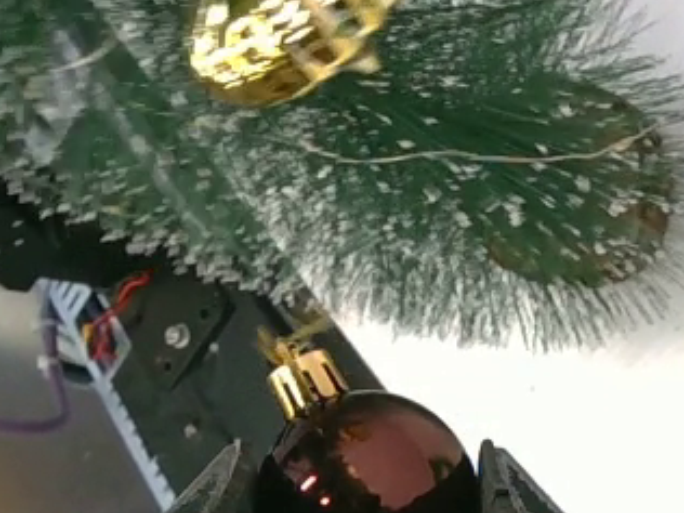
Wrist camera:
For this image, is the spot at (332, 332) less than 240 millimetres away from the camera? no
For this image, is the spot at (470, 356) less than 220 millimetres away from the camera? no
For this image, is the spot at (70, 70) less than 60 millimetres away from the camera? no
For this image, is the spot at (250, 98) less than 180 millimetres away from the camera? yes
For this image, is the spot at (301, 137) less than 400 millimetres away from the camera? yes
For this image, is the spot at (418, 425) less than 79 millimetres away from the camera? no
